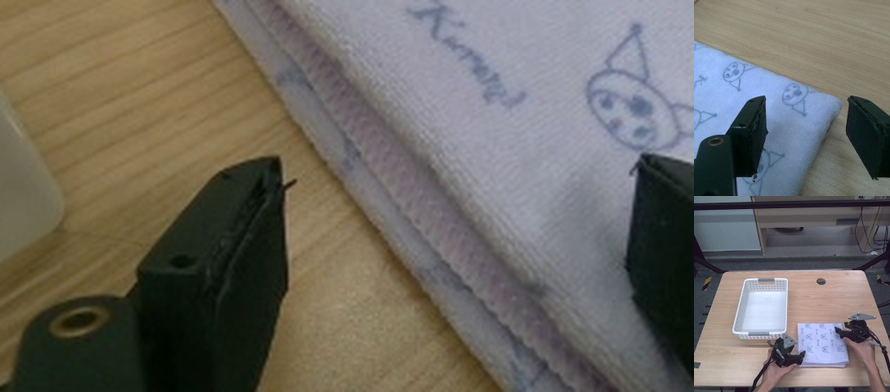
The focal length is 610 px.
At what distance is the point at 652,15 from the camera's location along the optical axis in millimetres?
121

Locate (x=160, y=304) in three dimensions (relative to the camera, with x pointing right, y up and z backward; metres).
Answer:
(-0.020, -0.012, -0.069)

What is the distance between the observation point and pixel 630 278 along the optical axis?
3.37 inches

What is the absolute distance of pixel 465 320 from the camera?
0.111m

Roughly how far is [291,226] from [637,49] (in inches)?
3.11

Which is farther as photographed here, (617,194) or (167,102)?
(167,102)

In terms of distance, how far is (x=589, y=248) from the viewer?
86 millimetres

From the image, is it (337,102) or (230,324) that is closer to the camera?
(230,324)

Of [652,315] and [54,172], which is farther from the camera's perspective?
[54,172]

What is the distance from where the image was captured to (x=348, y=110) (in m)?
0.119

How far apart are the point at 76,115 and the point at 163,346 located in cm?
8.6

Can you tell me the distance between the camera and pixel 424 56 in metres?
0.106

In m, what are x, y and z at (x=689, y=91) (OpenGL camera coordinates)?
(0.069, 0.021, -0.115)

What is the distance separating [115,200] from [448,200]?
0.070 meters

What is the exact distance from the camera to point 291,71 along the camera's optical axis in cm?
13.4

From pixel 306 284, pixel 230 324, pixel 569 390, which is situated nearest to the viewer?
pixel 230 324

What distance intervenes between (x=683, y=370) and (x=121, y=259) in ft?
0.332

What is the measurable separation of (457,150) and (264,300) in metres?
0.039

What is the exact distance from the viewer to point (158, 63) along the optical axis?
145 millimetres

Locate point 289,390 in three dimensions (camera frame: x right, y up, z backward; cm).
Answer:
(-1.0, -3.5, -11.4)

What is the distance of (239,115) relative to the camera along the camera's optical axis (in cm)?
13.9

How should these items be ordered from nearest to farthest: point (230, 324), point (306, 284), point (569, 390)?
point (230, 324) → point (569, 390) → point (306, 284)

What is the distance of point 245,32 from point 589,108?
0.079 metres
